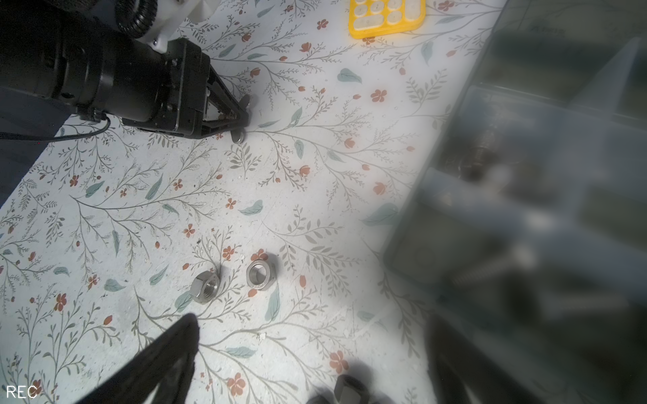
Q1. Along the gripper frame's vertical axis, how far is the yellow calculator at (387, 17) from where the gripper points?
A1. Up 143mm

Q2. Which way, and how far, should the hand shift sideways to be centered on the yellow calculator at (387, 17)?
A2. Right 91mm

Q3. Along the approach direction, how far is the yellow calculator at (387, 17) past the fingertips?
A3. Roughly 260mm

